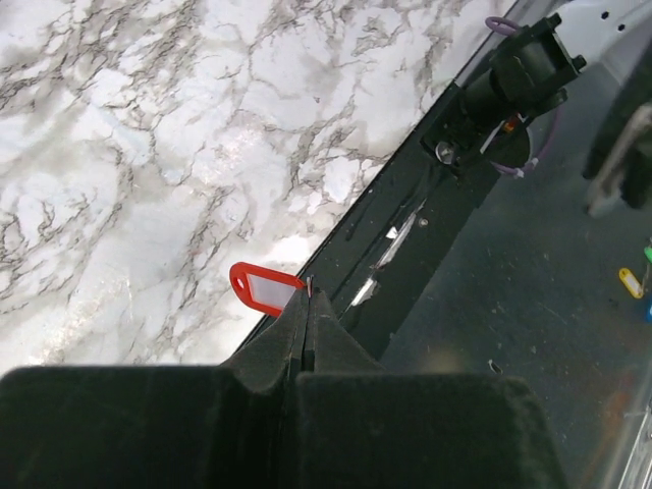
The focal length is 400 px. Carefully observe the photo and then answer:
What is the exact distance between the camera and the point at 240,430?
0.155ft

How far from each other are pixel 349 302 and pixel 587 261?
37.1 cm

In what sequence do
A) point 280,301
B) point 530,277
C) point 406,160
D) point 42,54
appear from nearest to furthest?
point 280,301, point 42,54, point 406,160, point 530,277

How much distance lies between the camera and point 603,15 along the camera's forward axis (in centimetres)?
36.0

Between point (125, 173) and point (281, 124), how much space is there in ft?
0.549

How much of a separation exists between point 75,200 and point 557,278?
57.7 centimetres

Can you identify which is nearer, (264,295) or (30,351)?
(264,295)

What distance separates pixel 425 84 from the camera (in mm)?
514

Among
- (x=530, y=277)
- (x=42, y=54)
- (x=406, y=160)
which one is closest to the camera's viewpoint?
(x=42, y=54)

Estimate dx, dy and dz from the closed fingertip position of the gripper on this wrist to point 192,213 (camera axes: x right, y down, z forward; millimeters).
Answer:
(-128, -54, 243)

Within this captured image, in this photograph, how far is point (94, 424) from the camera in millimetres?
31

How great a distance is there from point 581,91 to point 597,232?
0.223 meters

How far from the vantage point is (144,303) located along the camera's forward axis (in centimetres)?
36.6

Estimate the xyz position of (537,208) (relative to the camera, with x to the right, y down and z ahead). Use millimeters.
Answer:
(287, -56, 546)

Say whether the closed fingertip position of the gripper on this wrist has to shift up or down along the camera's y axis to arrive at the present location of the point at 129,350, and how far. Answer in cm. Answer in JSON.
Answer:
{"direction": "down", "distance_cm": 7.3}

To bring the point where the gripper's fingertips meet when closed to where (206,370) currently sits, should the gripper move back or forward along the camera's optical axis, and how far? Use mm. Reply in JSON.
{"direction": "back", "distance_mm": 112}

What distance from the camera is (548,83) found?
1.297 feet

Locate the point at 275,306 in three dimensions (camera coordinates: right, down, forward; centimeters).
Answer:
(-2.2, 2.3, 16.5)

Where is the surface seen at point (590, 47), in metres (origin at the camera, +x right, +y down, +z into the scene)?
(0.245, -0.189, 0.370)

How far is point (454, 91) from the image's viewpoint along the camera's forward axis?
529mm

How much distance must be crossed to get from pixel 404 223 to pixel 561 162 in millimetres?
285

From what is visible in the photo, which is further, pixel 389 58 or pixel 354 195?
pixel 389 58

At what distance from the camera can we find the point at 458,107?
515 mm

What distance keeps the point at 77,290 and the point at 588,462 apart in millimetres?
629

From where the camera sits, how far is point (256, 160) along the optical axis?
1.386 feet

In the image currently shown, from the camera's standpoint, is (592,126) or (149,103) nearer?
(149,103)

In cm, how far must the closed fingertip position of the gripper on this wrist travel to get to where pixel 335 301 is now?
28.3
